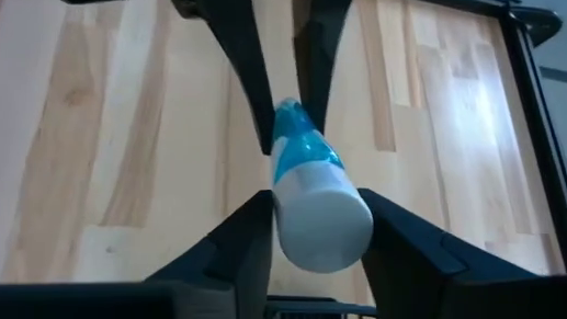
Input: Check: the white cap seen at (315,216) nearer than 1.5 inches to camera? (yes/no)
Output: No.
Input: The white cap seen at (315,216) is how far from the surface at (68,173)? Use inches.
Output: 9.4 inches.
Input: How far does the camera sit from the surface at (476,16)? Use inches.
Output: 17.4 inches.
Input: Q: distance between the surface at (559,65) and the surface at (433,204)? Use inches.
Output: 80.1 inches.
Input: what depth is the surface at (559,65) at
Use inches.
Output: 71.5 inches.
